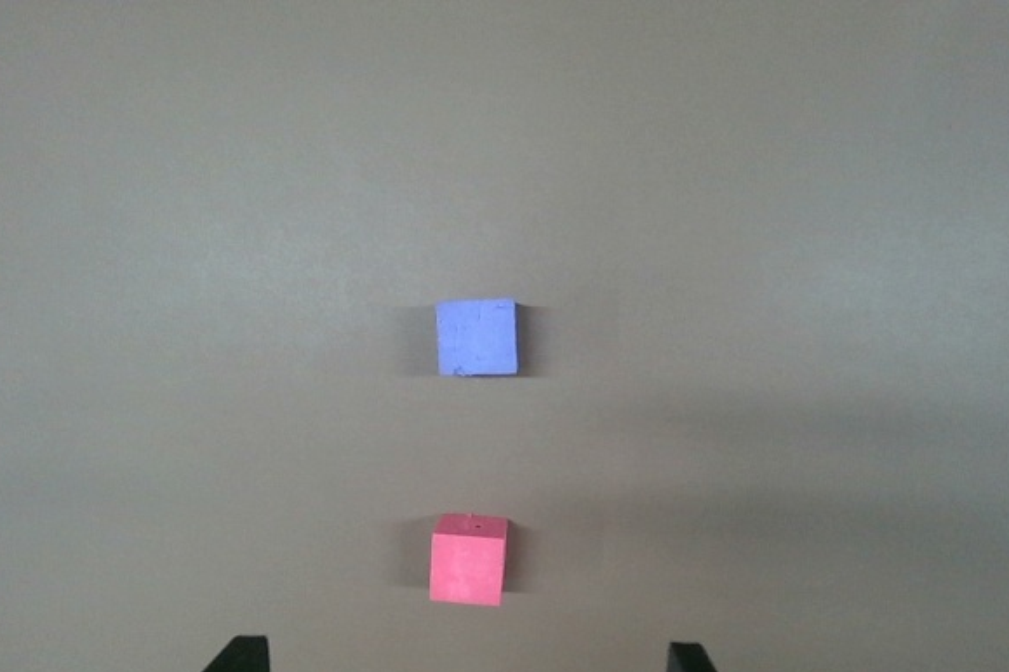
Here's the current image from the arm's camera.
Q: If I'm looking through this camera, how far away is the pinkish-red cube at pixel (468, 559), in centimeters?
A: The camera is 55.7cm from the pinkish-red cube at pixel (468, 559).
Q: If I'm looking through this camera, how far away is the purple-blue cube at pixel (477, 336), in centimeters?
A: The camera is 53.2cm from the purple-blue cube at pixel (477, 336).
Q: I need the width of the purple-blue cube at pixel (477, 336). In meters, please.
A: Approximately 0.064m.
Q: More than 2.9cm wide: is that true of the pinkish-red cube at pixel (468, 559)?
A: yes
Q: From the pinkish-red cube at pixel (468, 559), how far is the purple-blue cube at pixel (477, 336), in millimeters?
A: I get 182mm.
